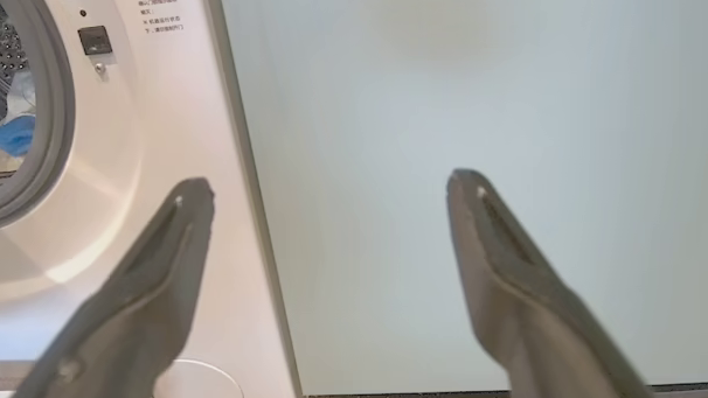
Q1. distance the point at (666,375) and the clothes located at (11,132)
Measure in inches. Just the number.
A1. 28.6

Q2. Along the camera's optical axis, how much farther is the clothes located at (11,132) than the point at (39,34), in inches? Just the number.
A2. 8.1

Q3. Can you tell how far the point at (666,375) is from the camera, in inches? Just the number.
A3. 23.1

